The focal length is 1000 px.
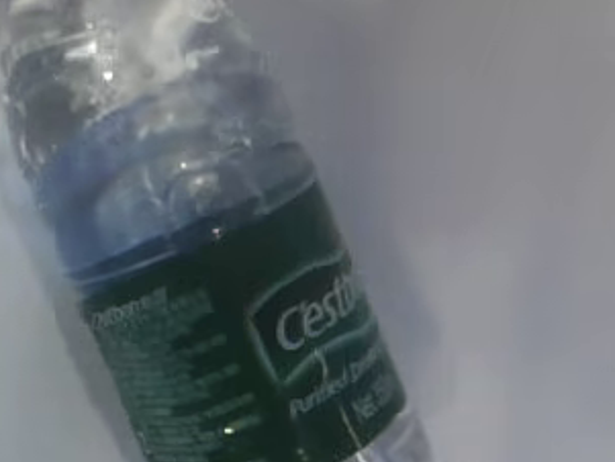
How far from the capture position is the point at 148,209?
0.655 ft

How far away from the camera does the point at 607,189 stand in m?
0.290

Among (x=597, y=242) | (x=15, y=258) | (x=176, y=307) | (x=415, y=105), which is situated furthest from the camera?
(x=597, y=242)

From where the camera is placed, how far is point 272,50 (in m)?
0.257

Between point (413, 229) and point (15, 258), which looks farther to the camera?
point (413, 229)

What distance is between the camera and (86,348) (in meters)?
0.247

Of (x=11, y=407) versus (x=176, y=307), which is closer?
(x=176, y=307)

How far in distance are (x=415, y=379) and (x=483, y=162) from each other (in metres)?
0.061

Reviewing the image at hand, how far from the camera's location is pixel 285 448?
0.204 m

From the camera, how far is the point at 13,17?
207 millimetres

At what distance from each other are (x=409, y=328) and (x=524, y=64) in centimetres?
7.6

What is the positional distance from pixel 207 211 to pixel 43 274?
63 mm

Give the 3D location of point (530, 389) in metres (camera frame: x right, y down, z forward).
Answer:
(0.061, 0.044, 0.287)

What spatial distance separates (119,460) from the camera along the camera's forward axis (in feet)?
0.824

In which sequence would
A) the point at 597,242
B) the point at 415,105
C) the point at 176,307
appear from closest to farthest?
the point at 176,307, the point at 415,105, the point at 597,242

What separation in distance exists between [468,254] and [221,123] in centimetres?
9.9

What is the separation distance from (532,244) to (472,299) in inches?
0.88

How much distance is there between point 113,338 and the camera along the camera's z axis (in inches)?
8.14

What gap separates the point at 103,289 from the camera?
0.205m

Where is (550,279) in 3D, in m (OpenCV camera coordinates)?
(0.066, 0.013, 0.286)

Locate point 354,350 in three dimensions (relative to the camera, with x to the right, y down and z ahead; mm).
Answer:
(10, 25, 213)

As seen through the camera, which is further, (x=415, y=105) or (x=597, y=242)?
(x=597, y=242)

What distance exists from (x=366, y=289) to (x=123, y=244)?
0.287 ft
